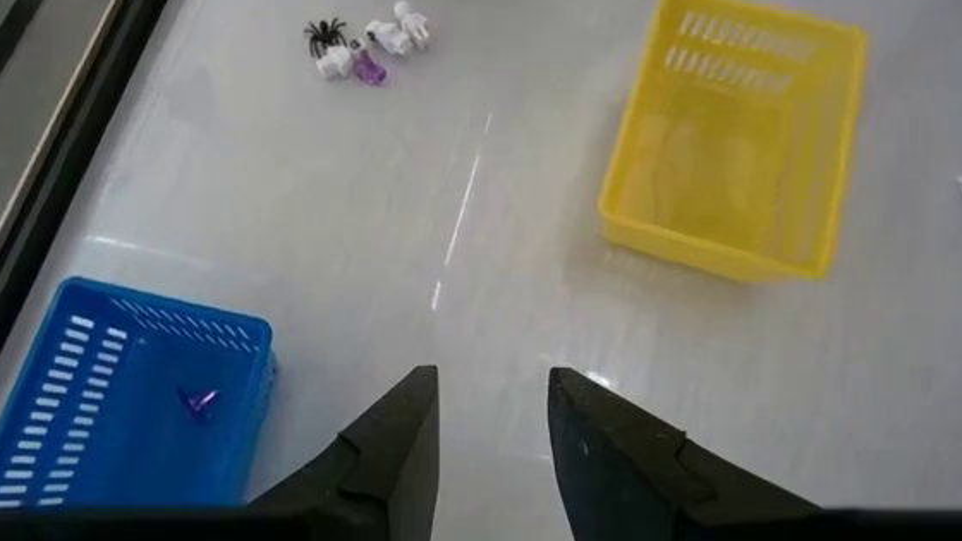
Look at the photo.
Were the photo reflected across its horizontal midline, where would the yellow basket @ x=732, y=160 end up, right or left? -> Right.
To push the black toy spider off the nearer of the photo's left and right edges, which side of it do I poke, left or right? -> Right.
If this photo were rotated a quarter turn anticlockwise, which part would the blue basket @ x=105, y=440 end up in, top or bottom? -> Bottom.
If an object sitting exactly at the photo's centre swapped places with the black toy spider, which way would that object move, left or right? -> Left.
